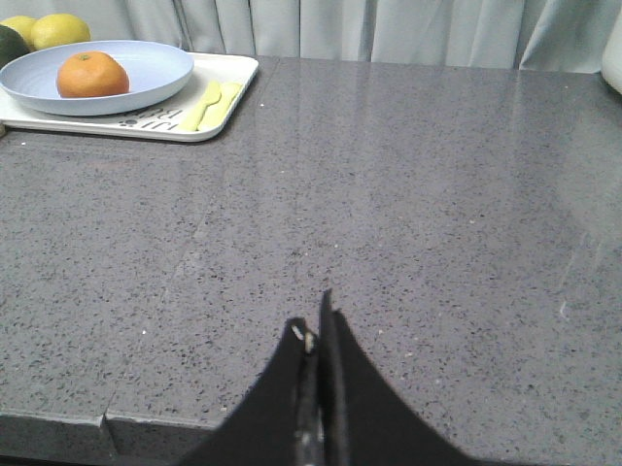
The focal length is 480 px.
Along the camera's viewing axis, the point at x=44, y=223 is 38.6 cm out.
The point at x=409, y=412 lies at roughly 7.4 cm from the camera.
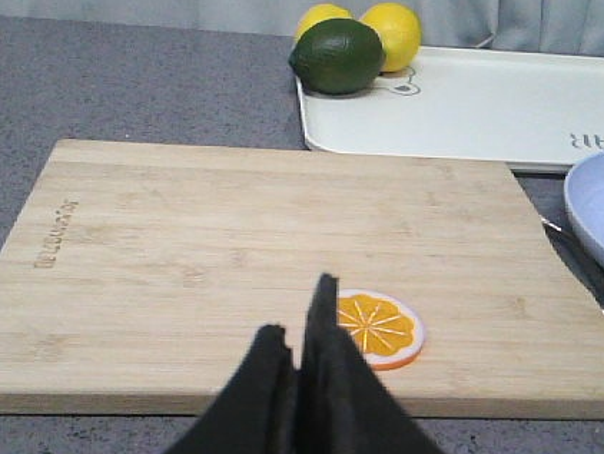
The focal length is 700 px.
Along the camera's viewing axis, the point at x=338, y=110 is 62.6 cm out.
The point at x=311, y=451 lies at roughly 10.4 cm from the camera.
